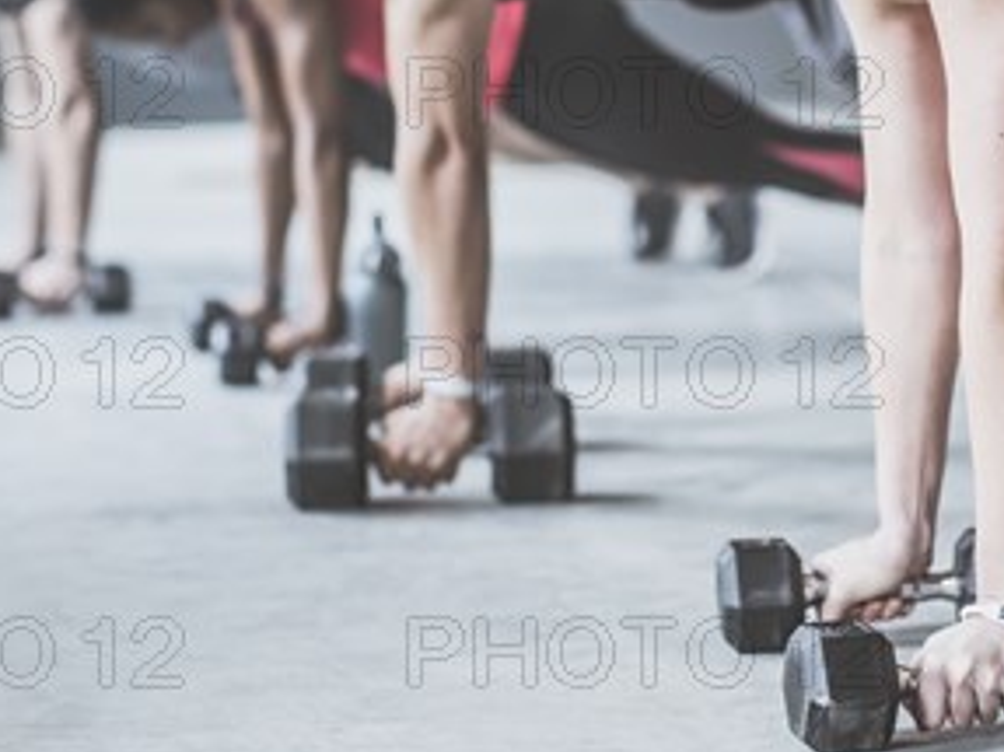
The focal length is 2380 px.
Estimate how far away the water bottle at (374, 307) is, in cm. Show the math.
Endpoints: (375, 214), (375, 379)
True size ~ 19.7 cm
Size in pixels = 379 - 214 = 165 px
Distance from the camera = focal length * true size / size in pixels = 2380 * 19.7 / 165 = 284.2 cm
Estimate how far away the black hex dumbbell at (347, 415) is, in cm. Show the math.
Endpoints: (284, 431), (575, 428)
True size ~ 27.3 cm
Size in pixels = sqrt((575 - 284)**2 + (431 - 428)**2) = 291 px
Distance from the camera = focal length * true size / size in pixels = 2380 * 27.3 / 291 = 223.3 cm
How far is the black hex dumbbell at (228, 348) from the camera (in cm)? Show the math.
Endpoints: (227, 301), (227, 386)
True size ~ 11.0 cm
Size in pixels = 386 - 301 = 85 px
Distance from the camera = focal length * true size / size in pixels = 2380 * 11.0 / 85 = 308.0 cm
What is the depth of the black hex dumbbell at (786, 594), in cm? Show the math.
Endpoints: (716, 597), (973, 587)
True size ~ 18.2 cm
Size in pixels = sqrt((973 - 716)**2 + (597 - 587)**2) = 257 px
Distance from the camera = focal length * true size / size in pixels = 2380 * 18.2 / 257 = 168.5 cm
